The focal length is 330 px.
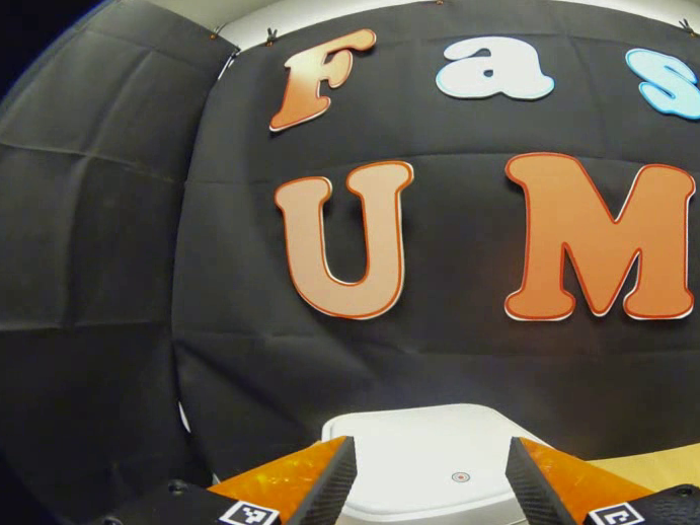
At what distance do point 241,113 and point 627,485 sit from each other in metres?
0.99

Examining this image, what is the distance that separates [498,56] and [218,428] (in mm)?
1249

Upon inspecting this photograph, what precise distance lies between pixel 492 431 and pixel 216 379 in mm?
713

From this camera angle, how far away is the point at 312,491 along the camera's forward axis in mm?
88

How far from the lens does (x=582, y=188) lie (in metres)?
0.44

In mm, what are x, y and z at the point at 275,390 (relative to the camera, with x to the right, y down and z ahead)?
(-200, 347, 737)

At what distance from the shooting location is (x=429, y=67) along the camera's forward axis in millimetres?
582

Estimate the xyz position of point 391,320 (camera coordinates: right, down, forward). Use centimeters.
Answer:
(7.7, 12.5, 60.3)

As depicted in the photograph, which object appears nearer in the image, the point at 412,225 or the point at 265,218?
the point at 412,225

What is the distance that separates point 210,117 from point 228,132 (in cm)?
10.8

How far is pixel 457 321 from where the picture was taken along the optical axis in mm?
545

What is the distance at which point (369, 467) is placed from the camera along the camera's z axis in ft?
0.81

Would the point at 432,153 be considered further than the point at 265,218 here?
No

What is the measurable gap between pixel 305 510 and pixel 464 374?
0.55m

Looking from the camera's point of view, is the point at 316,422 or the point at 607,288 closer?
the point at 607,288

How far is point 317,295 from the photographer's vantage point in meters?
0.67

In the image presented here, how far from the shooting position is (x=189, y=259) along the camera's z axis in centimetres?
76.3

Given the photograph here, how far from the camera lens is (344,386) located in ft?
2.25

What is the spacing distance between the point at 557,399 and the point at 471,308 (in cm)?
28.0

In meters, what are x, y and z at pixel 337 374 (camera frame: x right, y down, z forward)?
(-0.035, 0.277, 0.683)

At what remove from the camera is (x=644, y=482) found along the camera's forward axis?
0.962 ft
